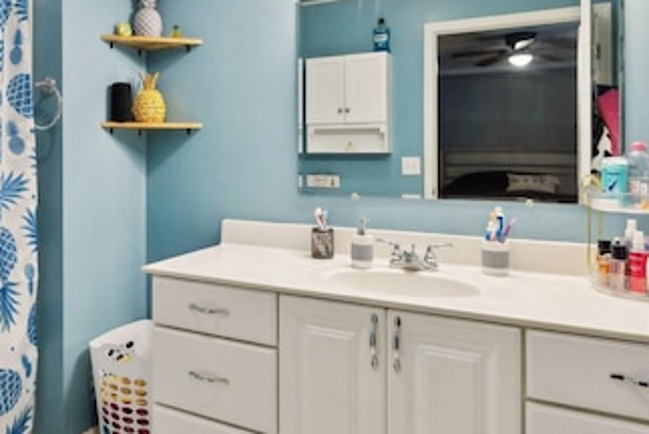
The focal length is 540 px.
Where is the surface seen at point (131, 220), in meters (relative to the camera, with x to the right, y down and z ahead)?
(-0.87, 0.01, 2.29)

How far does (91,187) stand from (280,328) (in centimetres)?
104

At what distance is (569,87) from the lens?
72.1 inches

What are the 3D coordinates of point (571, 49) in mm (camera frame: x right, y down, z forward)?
(735, -530, 1829)

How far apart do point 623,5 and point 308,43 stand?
979mm

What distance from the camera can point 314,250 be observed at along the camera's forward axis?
200 cm

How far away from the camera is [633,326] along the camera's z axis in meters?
1.34

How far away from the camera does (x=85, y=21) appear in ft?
6.37

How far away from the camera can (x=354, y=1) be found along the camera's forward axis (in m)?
2.01

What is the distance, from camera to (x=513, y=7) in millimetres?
1862

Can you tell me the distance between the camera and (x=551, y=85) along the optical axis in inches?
72.7

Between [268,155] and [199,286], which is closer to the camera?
[199,286]

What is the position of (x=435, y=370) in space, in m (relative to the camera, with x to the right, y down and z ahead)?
(0.25, 0.37, 1.44)

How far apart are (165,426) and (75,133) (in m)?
1.13

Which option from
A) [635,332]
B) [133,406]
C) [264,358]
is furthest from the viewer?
[133,406]

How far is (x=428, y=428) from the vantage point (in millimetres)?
1459

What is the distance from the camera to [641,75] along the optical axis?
1771mm

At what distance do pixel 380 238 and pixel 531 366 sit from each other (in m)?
0.75

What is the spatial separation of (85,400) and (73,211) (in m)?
0.79

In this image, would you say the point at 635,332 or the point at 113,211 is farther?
the point at 113,211

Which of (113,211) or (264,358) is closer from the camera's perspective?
(264,358)

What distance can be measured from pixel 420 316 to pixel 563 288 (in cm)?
47

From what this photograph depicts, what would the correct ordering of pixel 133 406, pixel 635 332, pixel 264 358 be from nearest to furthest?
1. pixel 635 332
2. pixel 264 358
3. pixel 133 406
